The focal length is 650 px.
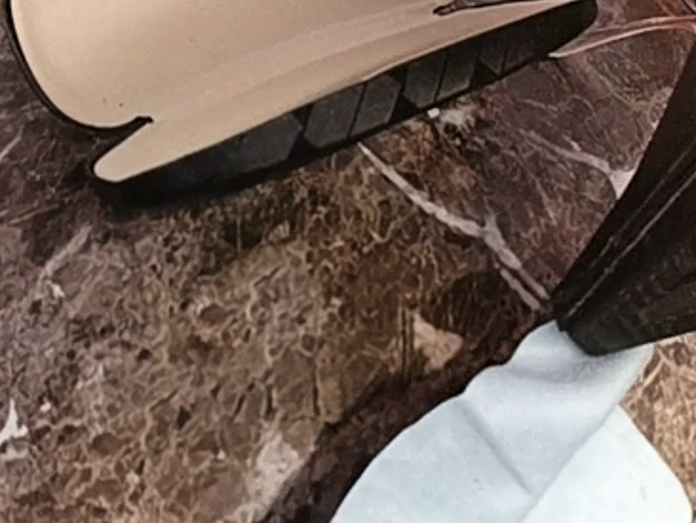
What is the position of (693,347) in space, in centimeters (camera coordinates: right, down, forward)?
(11.5, 2.6, 19.6)

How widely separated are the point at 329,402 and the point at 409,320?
3.1 centimetres

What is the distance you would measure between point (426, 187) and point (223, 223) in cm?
6.1

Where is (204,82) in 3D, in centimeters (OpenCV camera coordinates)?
(-3.9, -5.0, 17.3)

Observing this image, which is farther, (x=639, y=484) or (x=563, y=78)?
(x=563, y=78)

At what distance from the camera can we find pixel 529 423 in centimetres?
13.5

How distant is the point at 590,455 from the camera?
163 millimetres

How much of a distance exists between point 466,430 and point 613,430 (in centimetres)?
6.3

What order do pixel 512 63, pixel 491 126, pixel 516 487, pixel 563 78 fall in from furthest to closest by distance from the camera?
pixel 563 78 > pixel 491 126 > pixel 512 63 > pixel 516 487

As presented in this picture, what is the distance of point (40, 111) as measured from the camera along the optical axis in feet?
0.54

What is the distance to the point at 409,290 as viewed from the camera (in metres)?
0.17

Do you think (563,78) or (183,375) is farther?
(563,78)

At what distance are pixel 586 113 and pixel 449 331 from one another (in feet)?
0.37

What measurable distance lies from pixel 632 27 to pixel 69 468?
0.28 meters

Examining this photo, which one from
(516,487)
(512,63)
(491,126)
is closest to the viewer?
(516,487)

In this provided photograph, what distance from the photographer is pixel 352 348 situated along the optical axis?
160 mm

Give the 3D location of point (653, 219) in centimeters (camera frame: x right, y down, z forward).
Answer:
(6.2, -1.0, 12.4)

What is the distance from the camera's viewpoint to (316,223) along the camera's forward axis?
0.570 feet

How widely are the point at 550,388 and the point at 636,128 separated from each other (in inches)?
5.62

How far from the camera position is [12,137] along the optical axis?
0.16 meters

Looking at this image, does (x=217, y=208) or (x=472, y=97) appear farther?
(x=472, y=97)

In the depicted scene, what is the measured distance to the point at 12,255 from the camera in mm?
145

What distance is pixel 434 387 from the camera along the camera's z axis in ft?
0.53
